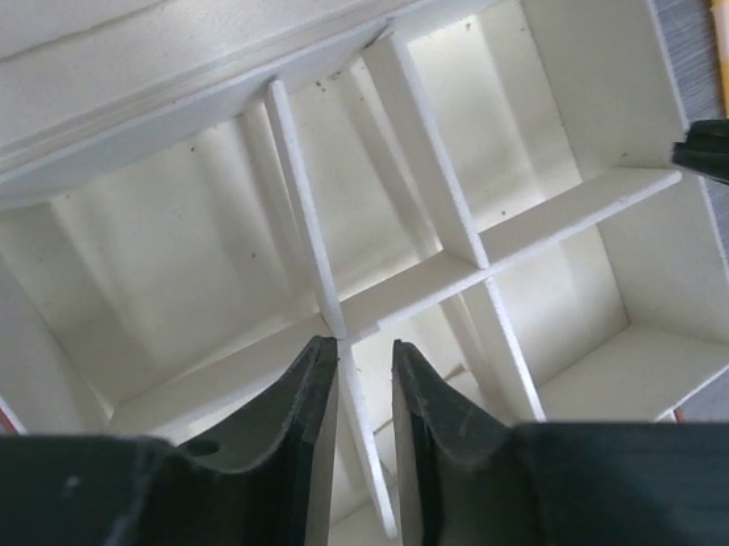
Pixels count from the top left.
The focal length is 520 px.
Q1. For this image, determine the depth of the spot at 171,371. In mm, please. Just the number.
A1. 188

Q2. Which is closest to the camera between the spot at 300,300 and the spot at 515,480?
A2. spot at 515,480

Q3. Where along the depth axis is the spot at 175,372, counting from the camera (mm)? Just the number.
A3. 188

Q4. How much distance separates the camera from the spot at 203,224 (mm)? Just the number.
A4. 187

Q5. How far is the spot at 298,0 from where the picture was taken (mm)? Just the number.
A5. 137

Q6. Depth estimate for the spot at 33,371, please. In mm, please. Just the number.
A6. 145

